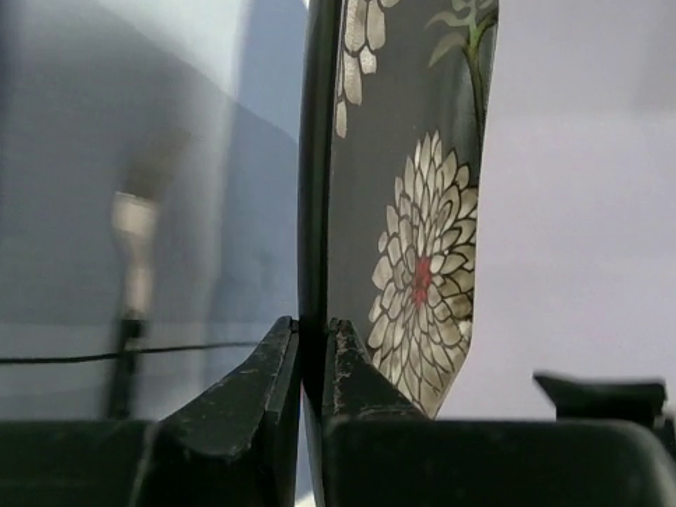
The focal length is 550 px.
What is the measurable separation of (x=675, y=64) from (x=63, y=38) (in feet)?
2.548

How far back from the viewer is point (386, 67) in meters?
0.168

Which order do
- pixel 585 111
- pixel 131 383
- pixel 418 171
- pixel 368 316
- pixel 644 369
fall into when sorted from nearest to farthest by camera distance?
1. pixel 368 316
2. pixel 418 171
3. pixel 131 383
4. pixel 644 369
5. pixel 585 111

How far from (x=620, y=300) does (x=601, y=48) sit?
376mm

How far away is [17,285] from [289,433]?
0.169 meters

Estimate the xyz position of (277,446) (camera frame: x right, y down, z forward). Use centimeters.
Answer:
(-0.9, 2.7, 7.7)

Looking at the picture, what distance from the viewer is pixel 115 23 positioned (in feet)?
0.842

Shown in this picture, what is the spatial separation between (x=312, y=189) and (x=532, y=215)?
0.846m

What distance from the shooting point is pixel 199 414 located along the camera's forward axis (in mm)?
82

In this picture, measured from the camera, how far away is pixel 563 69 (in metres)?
0.779

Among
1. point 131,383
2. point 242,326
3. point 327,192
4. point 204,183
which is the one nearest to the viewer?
point 327,192

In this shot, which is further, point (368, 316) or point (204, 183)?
point (204, 183)

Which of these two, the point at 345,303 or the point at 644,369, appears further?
the point at 644,369

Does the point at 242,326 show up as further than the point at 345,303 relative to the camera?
Yes

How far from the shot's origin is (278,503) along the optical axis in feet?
0.262

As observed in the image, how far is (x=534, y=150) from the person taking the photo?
91.4 centimetres

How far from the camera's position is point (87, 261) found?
0.816 ft

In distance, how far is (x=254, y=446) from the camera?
6.4 centimetres

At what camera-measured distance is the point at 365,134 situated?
16.6 centimetres

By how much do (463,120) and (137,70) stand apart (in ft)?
0.526

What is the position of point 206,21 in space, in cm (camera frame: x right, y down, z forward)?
(-7.7, -13.5, 32.2)

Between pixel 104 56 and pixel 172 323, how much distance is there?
0.468ft

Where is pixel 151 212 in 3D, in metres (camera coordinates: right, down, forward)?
(-0.098, -0.021, 0.289)
